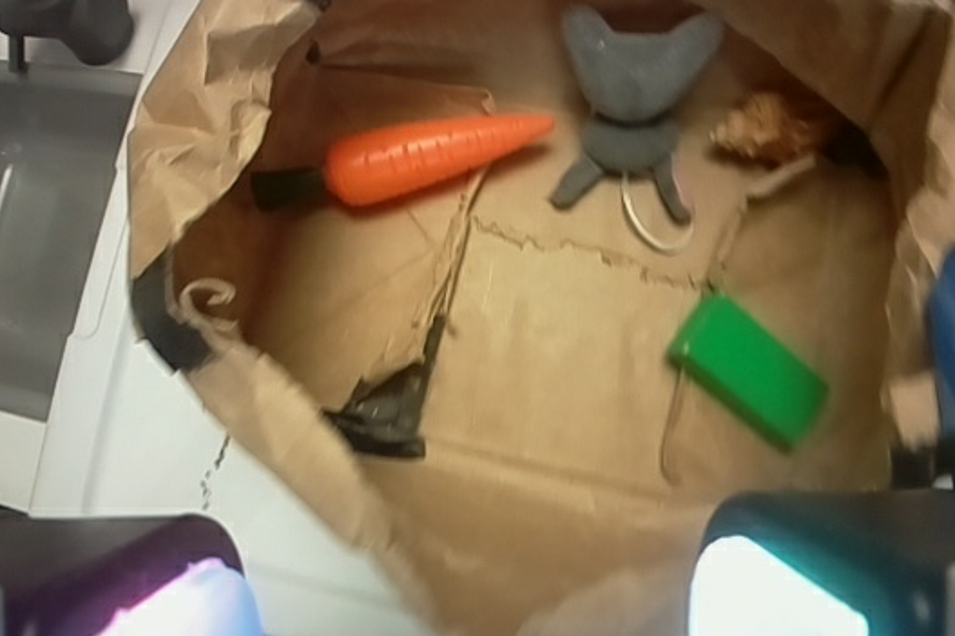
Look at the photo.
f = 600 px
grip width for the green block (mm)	32
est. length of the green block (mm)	65
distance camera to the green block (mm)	228
